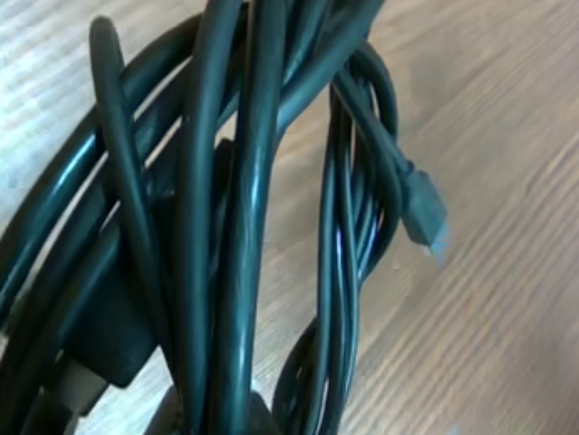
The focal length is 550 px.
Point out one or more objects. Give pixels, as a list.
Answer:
- small plug [425,230]

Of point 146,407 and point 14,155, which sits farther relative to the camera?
point 146,407

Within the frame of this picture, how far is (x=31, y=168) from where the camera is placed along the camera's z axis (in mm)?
235

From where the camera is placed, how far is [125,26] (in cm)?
26.3

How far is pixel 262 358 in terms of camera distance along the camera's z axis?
29.3cm

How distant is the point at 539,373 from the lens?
0.416 meters

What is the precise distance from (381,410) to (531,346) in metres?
0.143

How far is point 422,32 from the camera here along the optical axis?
374 millimetres

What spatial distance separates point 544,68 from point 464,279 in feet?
0.608

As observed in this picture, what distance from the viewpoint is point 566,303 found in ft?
1.436

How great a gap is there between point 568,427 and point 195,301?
0.445 m

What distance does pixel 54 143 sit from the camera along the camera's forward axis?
24.1cm

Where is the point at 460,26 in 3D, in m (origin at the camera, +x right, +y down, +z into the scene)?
(0.117, -0.133, 0.395)

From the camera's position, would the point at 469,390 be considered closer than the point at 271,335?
No

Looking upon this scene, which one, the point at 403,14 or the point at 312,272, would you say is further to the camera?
the point at 403,14

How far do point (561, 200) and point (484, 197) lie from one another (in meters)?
0.087

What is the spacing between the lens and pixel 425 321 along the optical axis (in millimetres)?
359

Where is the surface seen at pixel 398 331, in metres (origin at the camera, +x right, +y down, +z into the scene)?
(0.066, 0.071, 0.346)
